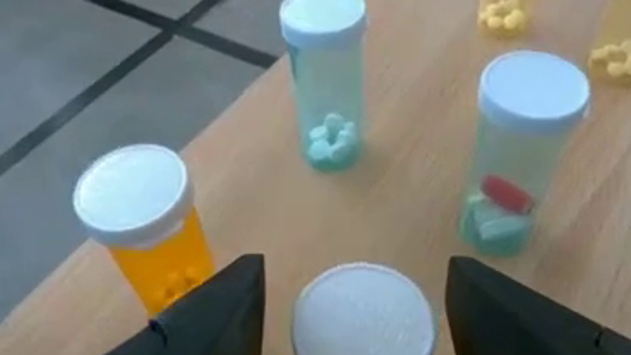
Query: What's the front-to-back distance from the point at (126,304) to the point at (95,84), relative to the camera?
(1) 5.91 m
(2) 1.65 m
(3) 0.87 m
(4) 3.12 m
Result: 2
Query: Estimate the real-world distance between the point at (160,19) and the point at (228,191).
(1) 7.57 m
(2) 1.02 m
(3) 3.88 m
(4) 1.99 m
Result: 4
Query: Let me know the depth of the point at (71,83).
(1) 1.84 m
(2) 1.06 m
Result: 1
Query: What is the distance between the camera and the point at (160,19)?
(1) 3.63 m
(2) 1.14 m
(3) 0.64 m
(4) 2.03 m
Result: 4
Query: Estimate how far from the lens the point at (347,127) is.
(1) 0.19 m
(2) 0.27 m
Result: 1
